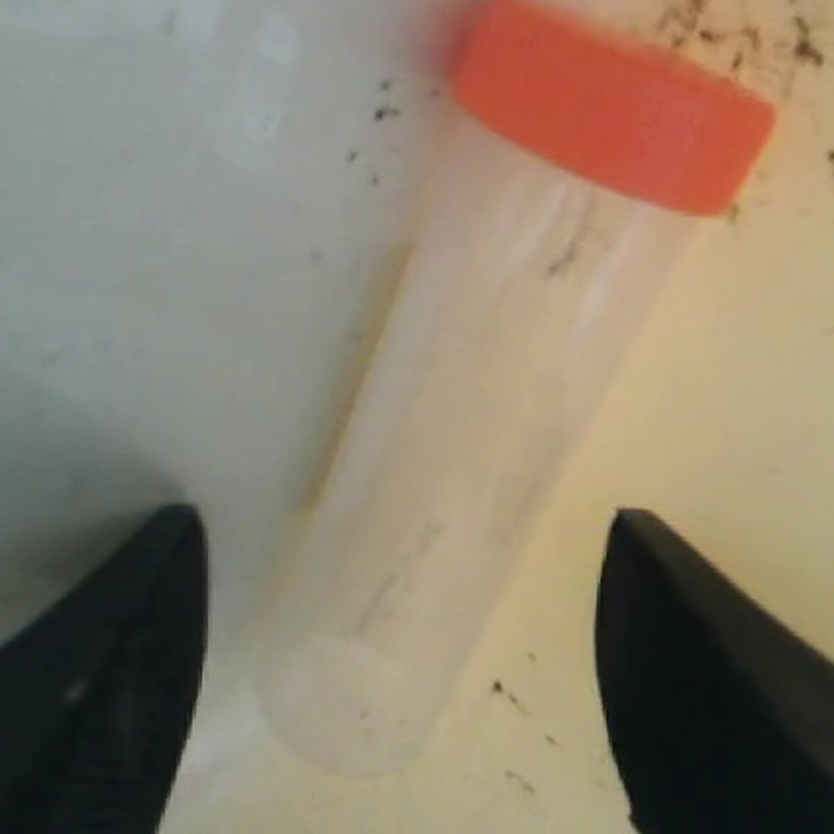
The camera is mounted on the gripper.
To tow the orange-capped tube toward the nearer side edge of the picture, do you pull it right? yes
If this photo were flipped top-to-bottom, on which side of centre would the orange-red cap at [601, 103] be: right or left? right
